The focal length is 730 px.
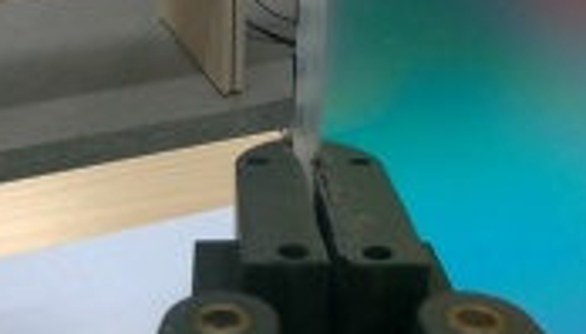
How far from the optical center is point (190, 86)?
198.2 cm

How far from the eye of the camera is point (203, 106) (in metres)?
1.890

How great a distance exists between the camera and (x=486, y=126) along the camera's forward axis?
133 millimetres

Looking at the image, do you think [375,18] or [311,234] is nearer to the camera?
[311,234]

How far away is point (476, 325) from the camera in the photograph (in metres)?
0.071

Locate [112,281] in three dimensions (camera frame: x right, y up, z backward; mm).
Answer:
(-92, -59, -370)

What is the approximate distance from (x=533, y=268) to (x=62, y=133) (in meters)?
1.709

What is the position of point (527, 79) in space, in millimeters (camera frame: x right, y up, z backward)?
(40, 15, -128)

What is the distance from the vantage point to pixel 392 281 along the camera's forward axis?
0.254ft

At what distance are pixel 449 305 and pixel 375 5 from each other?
0.200 ft

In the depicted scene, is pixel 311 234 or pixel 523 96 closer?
pixel 311 234

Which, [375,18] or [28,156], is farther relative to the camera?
[28,156]

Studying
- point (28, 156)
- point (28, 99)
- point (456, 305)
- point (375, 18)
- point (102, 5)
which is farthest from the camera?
point (102, 5)

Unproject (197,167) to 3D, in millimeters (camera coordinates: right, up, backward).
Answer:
(-66, 0, -494)

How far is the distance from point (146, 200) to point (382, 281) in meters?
0.397

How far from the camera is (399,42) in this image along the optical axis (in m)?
0.123

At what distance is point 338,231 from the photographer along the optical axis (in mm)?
85

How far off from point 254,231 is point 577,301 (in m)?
0.097

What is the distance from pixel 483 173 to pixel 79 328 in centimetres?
25.7

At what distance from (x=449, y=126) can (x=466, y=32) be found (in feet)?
0.059

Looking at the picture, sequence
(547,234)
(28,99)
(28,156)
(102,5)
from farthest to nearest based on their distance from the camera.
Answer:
(102,5)
(28,99)
(28,156)
(547,234)

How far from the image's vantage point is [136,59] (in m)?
2.108

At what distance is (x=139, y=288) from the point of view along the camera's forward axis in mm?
368
